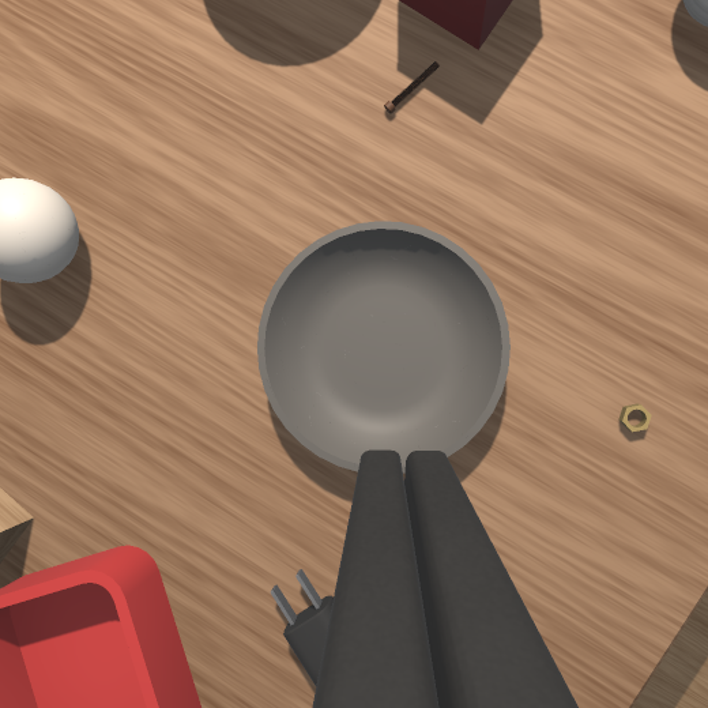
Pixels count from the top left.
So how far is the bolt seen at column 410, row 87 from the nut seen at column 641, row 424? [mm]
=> approx. 163 mm
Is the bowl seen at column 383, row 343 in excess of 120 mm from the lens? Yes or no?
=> yes
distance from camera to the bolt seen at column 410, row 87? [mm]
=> approx. 247 mm
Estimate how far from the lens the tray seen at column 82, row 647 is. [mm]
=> approx. 270 mm
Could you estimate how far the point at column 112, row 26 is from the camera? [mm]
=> approx. 267 mm
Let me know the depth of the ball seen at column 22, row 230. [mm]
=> approx. 232 mm
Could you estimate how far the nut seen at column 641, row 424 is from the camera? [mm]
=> approx. 239 mm
